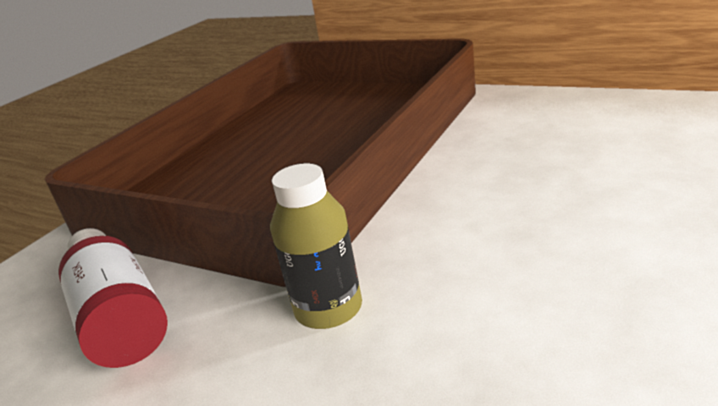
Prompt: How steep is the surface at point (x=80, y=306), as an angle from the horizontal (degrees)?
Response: approx. 42 degrees

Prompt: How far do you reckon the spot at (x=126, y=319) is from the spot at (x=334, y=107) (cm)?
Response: approx. 39.9 cm

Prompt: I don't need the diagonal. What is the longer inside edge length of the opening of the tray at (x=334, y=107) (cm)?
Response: approx. 37.9 cm

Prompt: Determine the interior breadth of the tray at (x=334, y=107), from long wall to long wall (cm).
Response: approx. 26.0 cm

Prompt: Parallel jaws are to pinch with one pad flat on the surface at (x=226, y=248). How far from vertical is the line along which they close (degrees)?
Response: approx. 90 degrees

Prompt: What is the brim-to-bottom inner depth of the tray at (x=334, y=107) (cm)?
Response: approx. 5.3 cm

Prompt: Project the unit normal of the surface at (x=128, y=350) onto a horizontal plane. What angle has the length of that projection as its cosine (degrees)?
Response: approx. 0 degrees

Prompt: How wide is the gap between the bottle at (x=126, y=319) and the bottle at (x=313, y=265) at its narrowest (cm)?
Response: approx. 7.7 cm

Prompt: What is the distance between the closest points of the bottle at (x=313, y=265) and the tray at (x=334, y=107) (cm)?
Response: approx. 0.5 cm

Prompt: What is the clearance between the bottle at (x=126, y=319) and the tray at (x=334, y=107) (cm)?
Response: approx. 1.6 cm

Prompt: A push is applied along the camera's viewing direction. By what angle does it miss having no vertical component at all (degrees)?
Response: approx. 30 degrees

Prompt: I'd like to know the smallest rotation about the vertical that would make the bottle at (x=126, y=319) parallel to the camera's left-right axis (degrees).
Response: approx. 57 degrees

